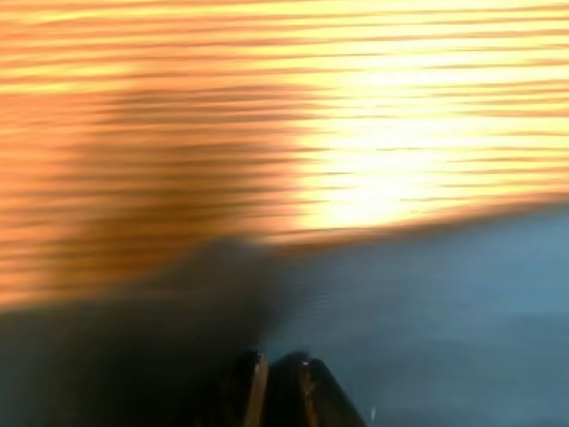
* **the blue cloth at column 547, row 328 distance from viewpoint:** 5.2 inches
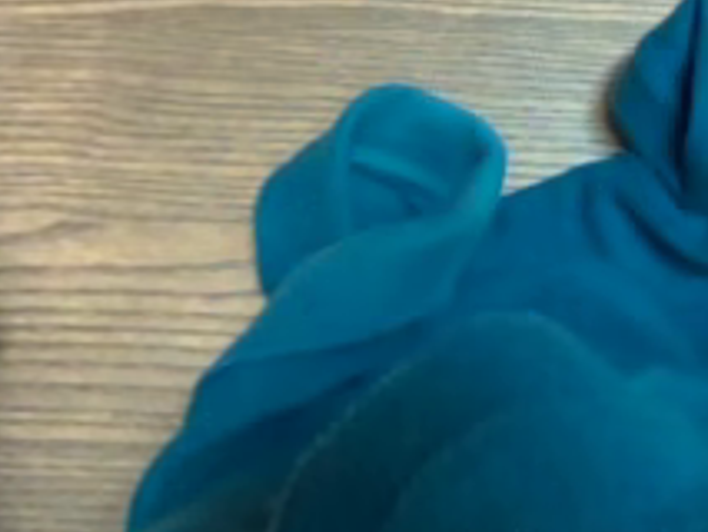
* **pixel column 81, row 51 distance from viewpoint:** 17.9 inches
